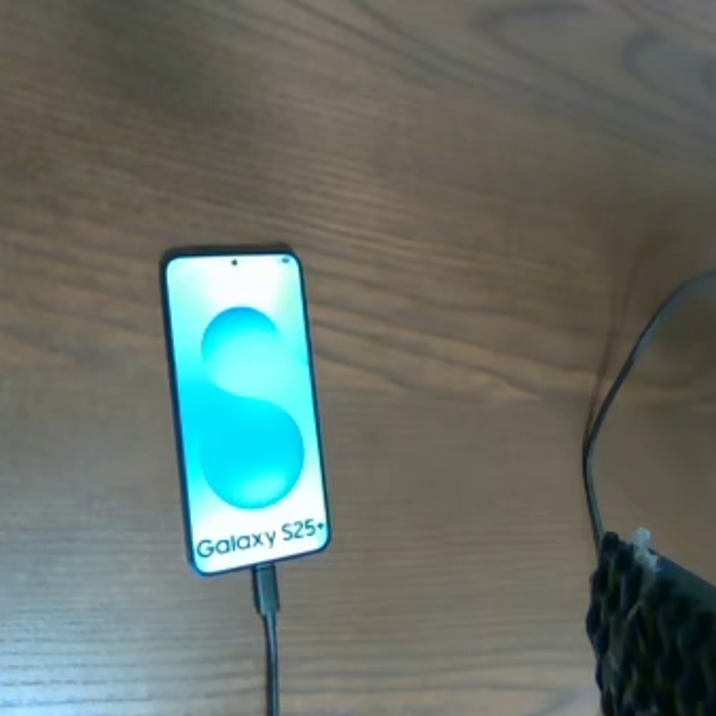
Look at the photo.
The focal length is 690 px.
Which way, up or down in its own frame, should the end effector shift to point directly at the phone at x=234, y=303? Shift down.
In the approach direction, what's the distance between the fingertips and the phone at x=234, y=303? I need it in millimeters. 249 mm in the pointing direction.
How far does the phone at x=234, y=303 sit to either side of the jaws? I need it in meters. Around 0.028 m left.
